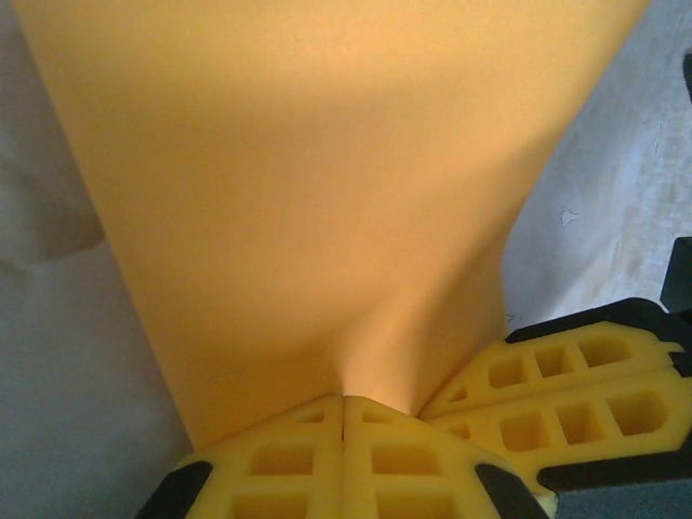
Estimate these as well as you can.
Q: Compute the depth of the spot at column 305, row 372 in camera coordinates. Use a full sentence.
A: Measured from the camera, the spot at column 305, row 372 is 86mm away.
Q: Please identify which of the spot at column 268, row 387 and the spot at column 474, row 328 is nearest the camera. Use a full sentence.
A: Between the spot at column 268, row 387 and the spot at column 474, row 328, the one closer to the camera is the spot at column 268, row 387.
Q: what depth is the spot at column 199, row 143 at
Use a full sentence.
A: From the viewpoint of this photo, the spot at column 199, row 143 is 62mm away.
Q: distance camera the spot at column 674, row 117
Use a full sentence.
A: The spot at column 674, row 117 sits 237mm from the camera.
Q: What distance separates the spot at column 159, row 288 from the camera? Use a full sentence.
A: Seen from the camera, the spot at column 159, row 288 lies at a depth of 63mm.
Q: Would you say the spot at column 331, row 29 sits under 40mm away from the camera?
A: No
